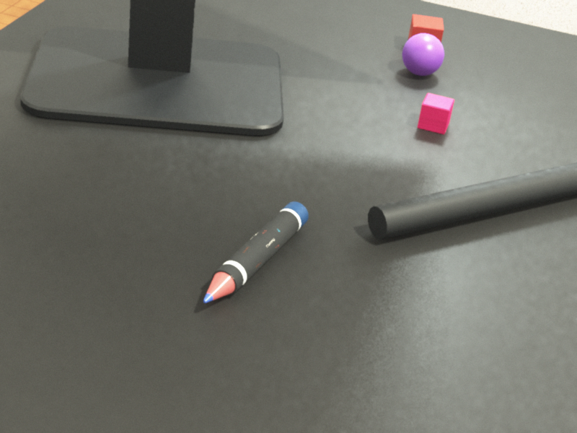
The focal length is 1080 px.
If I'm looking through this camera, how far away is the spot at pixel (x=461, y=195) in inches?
31.9 in from the camera.
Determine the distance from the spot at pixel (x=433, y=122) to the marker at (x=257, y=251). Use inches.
They're about 10.9 in apart.
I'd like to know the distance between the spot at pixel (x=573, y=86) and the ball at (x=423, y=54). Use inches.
6.3 in or so.
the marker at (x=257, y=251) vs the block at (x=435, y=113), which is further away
The block is farther.
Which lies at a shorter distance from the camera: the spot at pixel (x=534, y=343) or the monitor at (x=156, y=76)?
The spot at pixel (x=534, y=343) sits closer.
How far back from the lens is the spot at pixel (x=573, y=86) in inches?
The camera is 41.7 in from the spot at pixel (x=573, y=86).
